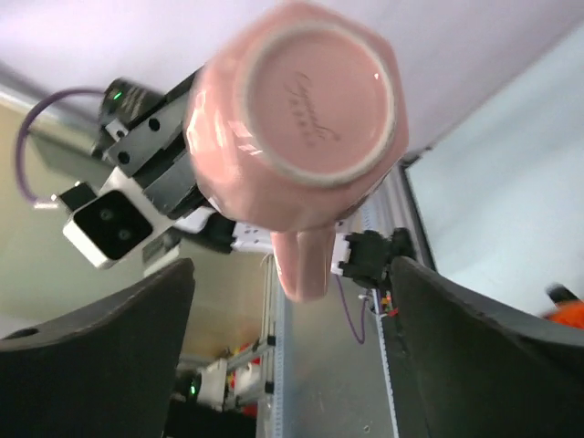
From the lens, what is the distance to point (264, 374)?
96.1cm

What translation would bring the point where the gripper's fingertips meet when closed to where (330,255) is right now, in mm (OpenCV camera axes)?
(16, -2, 8)

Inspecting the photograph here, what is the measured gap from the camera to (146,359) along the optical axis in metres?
0.099

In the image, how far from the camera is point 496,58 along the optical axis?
2.141 feet

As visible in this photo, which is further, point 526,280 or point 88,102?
point 88,102

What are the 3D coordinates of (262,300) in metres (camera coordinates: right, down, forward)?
(-0.108, 0.252, 1.136)

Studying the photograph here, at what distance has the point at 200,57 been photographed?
641 millimetres

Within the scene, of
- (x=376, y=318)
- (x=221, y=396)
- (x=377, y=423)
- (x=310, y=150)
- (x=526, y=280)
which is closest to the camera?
(x=310, y=150)

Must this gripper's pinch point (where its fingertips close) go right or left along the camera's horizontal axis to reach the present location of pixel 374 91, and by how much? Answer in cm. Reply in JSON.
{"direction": "right", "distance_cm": 2.5}

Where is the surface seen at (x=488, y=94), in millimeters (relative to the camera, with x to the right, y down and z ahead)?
(363, -240, 667)

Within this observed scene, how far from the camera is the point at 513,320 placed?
0.256 ft

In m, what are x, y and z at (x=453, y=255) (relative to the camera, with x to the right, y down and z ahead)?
(0.263, 0.058, 0.596)

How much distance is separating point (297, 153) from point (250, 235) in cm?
50.8

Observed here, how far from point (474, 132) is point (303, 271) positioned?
2.041 feet

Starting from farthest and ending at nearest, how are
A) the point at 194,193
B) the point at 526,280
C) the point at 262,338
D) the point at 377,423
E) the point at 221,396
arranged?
the point at 221,396 > the point at 262,338 > the point at 377,423 > the point at 526,280 > the point at 194,193

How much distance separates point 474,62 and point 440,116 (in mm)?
121

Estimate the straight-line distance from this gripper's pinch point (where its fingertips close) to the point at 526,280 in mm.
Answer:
460

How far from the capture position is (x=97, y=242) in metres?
0.235

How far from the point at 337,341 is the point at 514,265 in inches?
15.70

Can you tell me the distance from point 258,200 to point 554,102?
0.614 meters

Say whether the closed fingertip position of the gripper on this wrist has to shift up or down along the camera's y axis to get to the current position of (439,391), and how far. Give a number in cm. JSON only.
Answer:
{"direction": "down", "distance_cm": 3.1}

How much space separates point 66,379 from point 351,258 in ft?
1.796

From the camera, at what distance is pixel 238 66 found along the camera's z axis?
0.104m

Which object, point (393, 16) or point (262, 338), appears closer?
point (393, 16)

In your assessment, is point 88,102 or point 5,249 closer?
point 88,102

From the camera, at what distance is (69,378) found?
0.219ft

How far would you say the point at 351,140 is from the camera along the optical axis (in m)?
0.108
